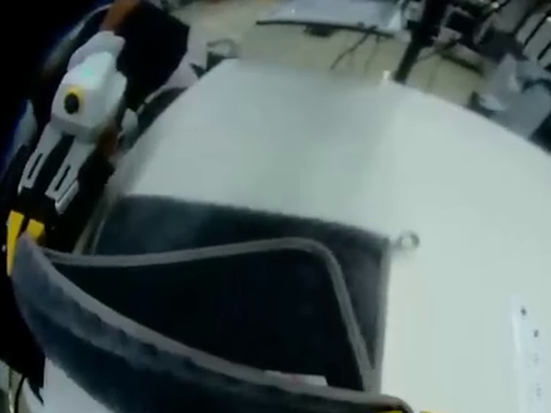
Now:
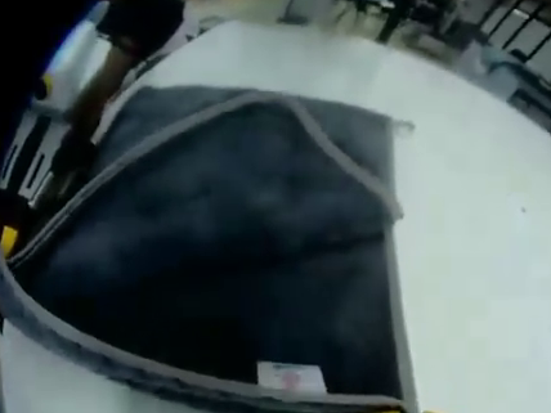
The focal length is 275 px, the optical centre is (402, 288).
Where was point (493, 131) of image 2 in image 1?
[518, 207]
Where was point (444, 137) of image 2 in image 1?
[453, 241]
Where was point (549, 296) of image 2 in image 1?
out of view
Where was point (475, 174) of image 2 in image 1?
[483, 295]
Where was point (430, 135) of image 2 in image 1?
[435, 245]
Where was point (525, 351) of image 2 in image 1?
out of view
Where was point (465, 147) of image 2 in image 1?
[477, 251]
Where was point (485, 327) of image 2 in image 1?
out of view
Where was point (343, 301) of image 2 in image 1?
out of view
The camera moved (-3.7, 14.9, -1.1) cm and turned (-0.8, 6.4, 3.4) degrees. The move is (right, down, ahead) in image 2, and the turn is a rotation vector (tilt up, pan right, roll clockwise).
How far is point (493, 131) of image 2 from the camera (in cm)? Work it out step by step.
In image 1: (518, 207)
Lens distortion: too large to triangulate
Estimated depth: about 43.8 cm
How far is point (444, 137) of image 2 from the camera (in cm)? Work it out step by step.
In image 1: (453, 241)
Lens distortion: too large to triangulate
Estimated depth: about 33.9 cm
